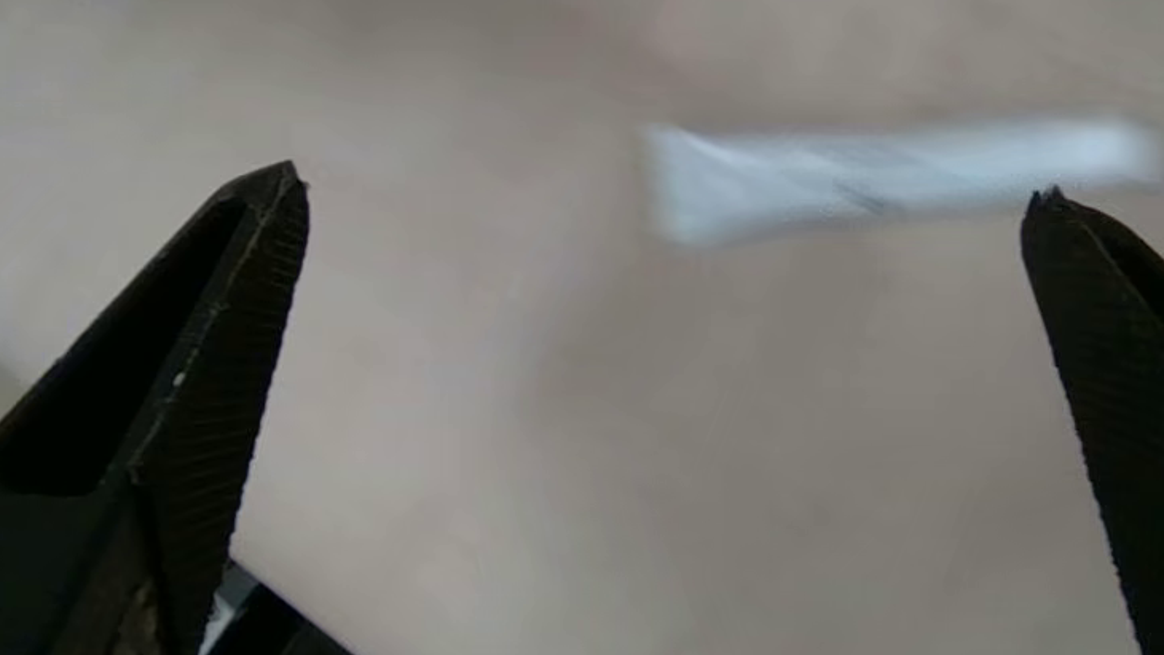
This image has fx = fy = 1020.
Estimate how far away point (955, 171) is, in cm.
15.8
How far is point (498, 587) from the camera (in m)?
0.17
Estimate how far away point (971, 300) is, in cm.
16.5
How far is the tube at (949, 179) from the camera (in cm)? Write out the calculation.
Real span ≈ 7.8 cm
Opposite edges: (650, 187), (1159, 174)
Apparent span = √((1159 - 650)² + (187 - 174)²) = 509 px
Depth = focal length × real span / apparent span = 1020 × 7.8 / 509 = 15.6 cm
